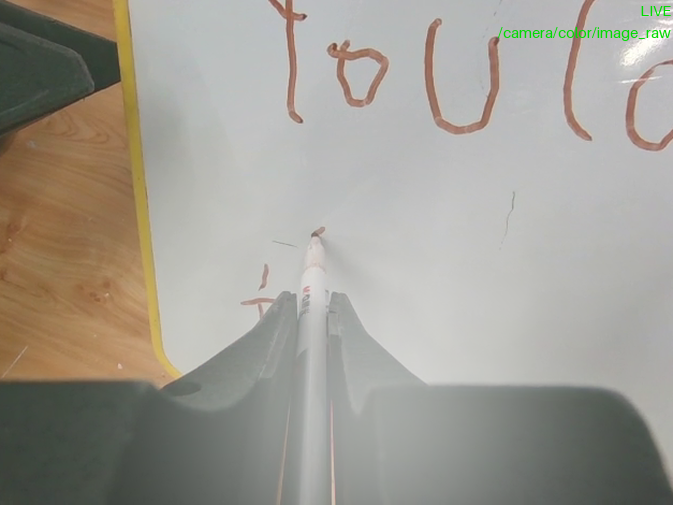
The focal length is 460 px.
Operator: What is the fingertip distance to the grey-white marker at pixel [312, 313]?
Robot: approximately 19 millimeters
